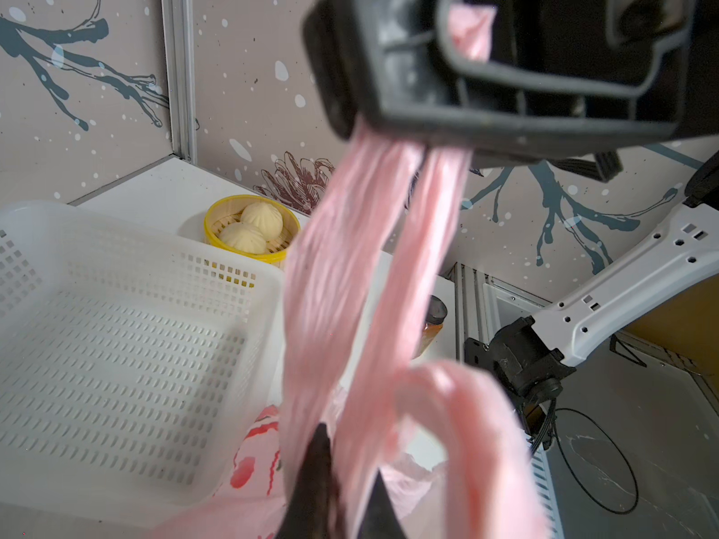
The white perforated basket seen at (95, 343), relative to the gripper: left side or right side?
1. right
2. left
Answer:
2
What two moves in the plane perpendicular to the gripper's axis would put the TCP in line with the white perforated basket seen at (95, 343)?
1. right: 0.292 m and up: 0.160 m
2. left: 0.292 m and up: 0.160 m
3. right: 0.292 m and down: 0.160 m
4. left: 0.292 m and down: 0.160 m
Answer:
4
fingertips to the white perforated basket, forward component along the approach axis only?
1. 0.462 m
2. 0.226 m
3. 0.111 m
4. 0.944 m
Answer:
2
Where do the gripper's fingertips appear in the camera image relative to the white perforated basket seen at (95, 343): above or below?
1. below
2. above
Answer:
1
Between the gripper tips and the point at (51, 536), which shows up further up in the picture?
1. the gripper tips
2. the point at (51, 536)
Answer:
1
